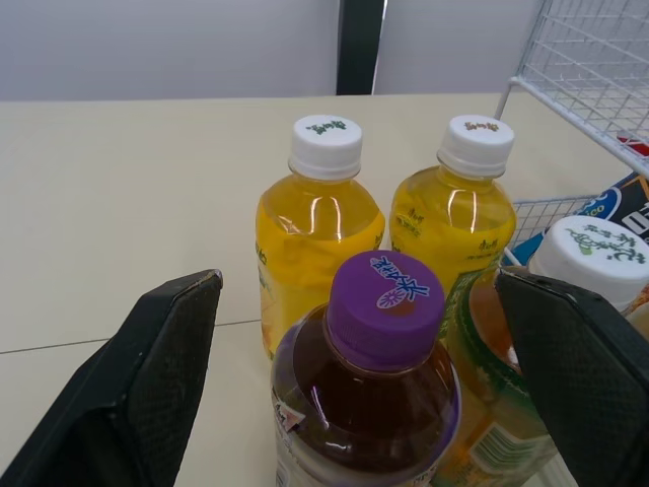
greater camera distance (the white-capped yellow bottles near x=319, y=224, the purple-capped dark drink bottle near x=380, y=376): The white-capped yellow bottles
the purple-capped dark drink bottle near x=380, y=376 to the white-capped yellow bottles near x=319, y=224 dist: 8.1 centimeters
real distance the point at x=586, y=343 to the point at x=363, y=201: 11.9 centimeters
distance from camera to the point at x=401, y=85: 76.6 centimeters
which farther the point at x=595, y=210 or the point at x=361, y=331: The point at x=595, y=210
